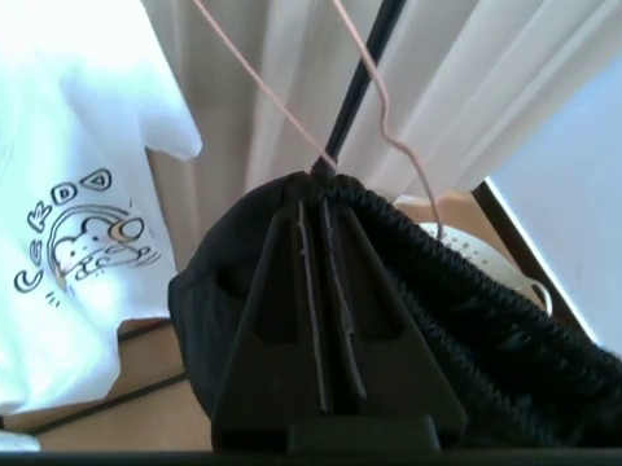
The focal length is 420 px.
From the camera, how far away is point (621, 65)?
3.774 ft

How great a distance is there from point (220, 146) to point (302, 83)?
203 millimetres

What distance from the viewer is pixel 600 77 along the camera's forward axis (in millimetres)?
1202

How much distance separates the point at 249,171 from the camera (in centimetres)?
91.9

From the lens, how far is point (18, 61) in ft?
1.054

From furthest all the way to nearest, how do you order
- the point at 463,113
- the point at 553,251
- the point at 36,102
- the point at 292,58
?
the point at 553,251 > the point at 463,113 > the point at 292,58 > the point at 36,102

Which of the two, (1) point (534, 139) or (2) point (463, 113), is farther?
(1) point (534, 139)

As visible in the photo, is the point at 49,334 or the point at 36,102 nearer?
the point at 36,102

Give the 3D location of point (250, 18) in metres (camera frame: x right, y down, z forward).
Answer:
(-0.084, -0.295, 0.579)

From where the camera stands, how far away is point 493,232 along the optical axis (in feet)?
5.502

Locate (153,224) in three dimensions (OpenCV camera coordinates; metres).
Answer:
(-0.238, -0.013, 0.626)

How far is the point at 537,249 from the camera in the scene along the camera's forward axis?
60.57 inches

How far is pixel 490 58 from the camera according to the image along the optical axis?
93.4cm

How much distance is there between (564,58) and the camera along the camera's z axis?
107.9 centimetres

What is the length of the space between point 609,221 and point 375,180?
69.1cm

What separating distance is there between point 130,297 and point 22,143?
0.456m

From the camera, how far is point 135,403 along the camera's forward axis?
114.1 centimetres

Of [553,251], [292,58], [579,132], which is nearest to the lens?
[292,58]

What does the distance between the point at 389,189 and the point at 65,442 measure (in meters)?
1.184

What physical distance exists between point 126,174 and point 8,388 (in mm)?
295

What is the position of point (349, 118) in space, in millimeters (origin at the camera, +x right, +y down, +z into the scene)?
(43, -134, 503)

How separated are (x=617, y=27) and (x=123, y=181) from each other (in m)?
1.154

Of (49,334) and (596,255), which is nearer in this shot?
(49,334)
